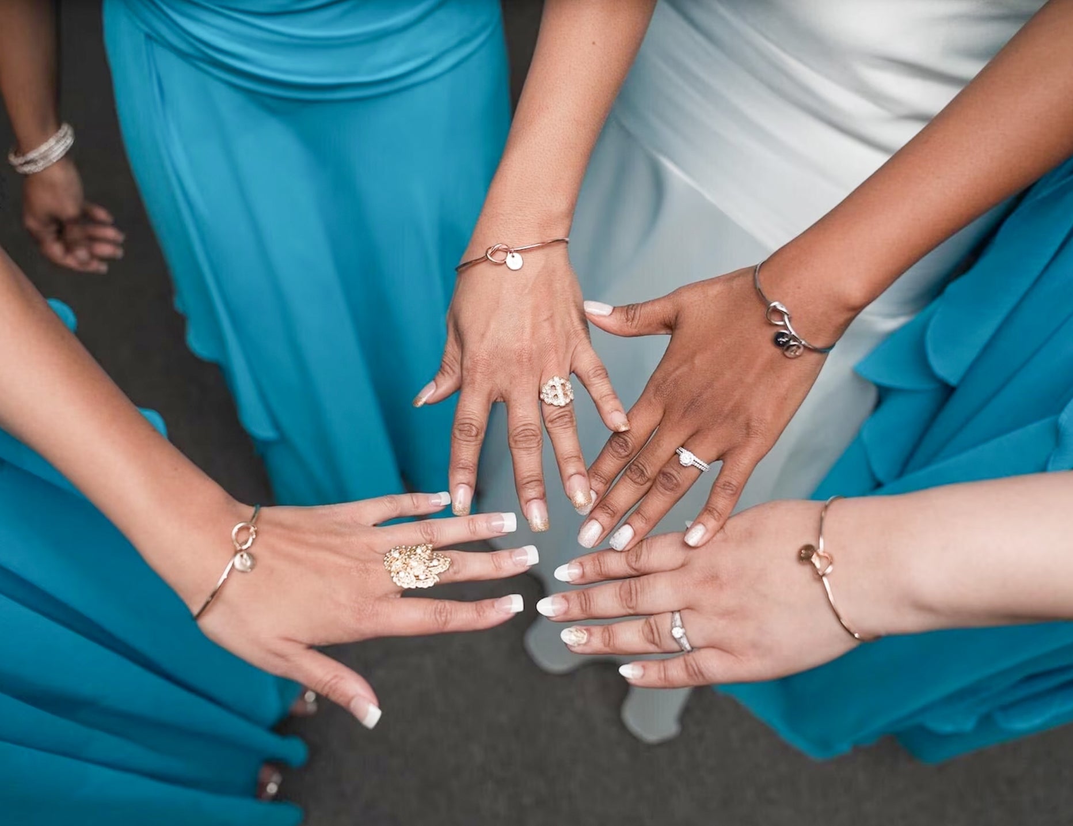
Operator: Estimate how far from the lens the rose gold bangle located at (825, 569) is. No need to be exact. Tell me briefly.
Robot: The rose gold bangle located at (825, 569) has a depth from the camera of 57 cm.
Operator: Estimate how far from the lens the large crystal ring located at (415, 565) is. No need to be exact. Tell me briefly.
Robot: The large crystal ring located at (415, 565) has a depth from the camera of 62 cm.
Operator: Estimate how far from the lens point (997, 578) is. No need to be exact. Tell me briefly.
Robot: Point (997, 578) has a depth from the camera of 53 cm.
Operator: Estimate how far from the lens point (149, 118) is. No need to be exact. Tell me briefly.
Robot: Point (149, 118) has a depth from the camera of 70 cm.
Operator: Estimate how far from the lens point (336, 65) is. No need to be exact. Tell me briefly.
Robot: Point (336, 65) has a depth from the camera of 68 cm.
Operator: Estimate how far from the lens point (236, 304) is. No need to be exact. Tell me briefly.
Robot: Point (236, 304) has a depth from the camera of 78 cm.
